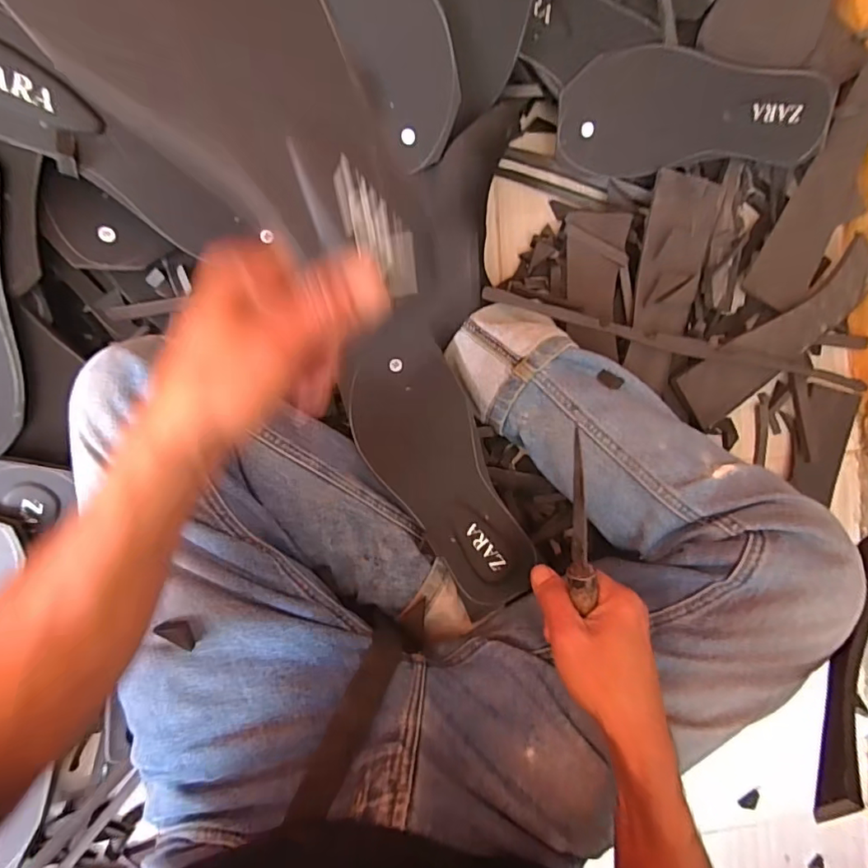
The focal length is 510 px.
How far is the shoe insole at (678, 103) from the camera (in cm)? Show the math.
Endpoints: (558, 110), (833, 110)
Real size ~ 25.3 cm
Apparent size = 833 - 558 = 275 px
Distance = focal length * real size / apparent size = 510 * 25.3 / 275 = 46.9 cm
